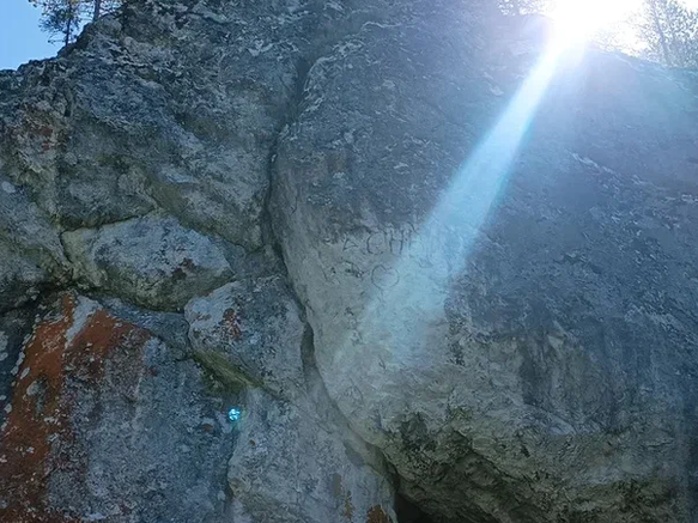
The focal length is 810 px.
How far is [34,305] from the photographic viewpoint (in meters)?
12.8

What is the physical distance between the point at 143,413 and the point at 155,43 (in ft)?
21.7

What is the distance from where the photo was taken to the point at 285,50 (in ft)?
47.9

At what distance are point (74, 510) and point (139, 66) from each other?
7241mm

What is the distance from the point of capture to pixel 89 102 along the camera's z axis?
13.3 meters

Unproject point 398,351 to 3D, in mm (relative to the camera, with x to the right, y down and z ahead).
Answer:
(700, 1221, 11251)

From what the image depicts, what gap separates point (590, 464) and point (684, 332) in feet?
7.81

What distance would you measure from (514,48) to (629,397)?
7.32 meters

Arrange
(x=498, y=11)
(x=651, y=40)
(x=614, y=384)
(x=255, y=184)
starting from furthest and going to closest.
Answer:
(x=651, y=40), (x=498, y=11), (x=255, y=184), (x=614, y=384)

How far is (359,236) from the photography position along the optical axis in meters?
11.8

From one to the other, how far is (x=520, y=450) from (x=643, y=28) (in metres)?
30.5

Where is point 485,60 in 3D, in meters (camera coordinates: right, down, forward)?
(2.55, -3.77, 14.65)

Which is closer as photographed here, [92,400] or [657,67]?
[92,400]

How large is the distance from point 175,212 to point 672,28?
30313 millimetres

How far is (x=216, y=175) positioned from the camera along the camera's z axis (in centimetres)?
1319

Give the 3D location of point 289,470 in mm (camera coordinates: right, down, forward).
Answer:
(-790, 2845, 11416)

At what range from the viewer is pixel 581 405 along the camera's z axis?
10.9 metres

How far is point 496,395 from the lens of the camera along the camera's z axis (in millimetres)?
10996

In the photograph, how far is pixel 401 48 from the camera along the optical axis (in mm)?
14128

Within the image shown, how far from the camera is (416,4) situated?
50.3ft

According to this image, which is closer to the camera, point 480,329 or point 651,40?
point 480,329

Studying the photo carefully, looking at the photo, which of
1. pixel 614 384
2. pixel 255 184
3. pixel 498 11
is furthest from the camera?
pixel 498 11

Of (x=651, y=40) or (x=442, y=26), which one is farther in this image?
(x=651, y=40)
